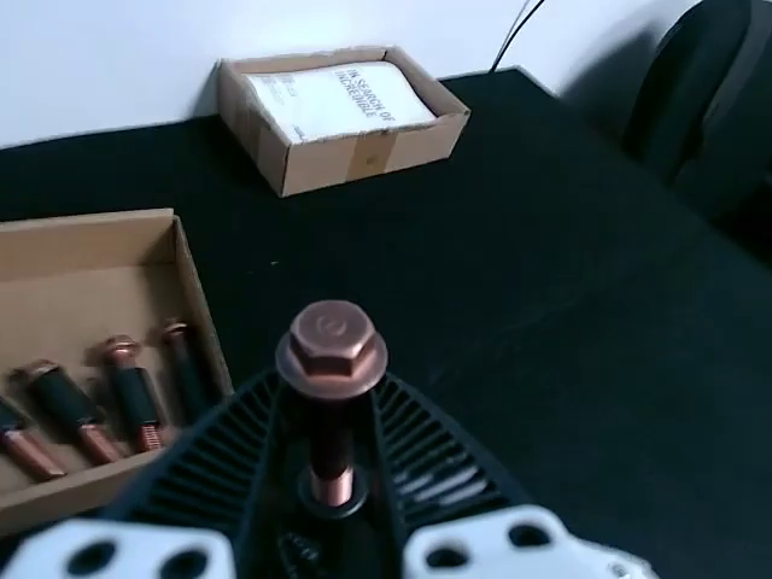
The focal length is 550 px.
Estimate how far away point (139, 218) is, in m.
0.303
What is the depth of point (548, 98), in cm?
65.7
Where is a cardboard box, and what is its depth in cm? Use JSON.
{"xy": [298, 168], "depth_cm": 39.6}
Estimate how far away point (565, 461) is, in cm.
34.4
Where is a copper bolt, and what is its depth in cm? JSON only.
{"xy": [331, 355], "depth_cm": 10.6}
